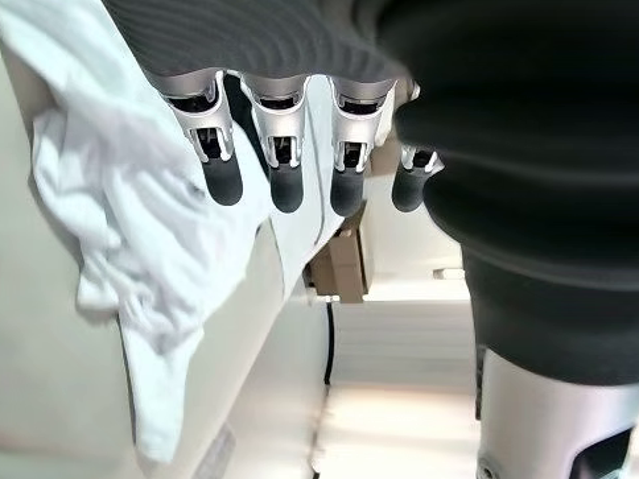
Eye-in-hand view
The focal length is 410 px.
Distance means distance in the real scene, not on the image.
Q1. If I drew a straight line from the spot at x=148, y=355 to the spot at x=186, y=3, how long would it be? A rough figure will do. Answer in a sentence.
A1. As the crow flies, the spot at x=148, y=355 to the spot at x=186, y=3 is 40 centimeters.

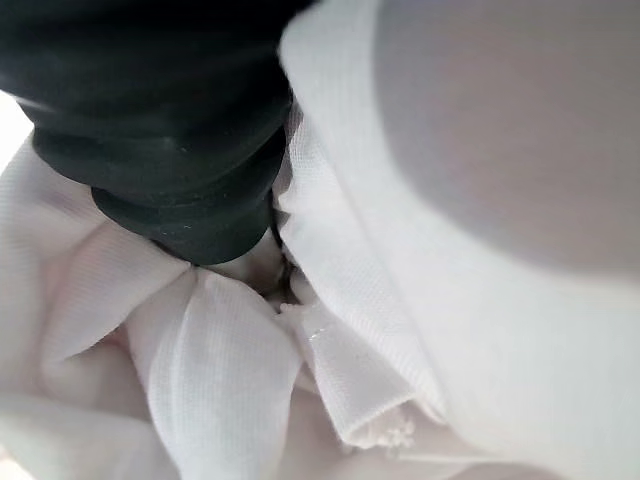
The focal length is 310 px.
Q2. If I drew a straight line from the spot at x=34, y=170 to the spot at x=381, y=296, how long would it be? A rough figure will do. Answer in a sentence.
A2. As the crow flies, the spot at x=34, y=170 to the spot at x=381, y=296 is 8 centimeters.

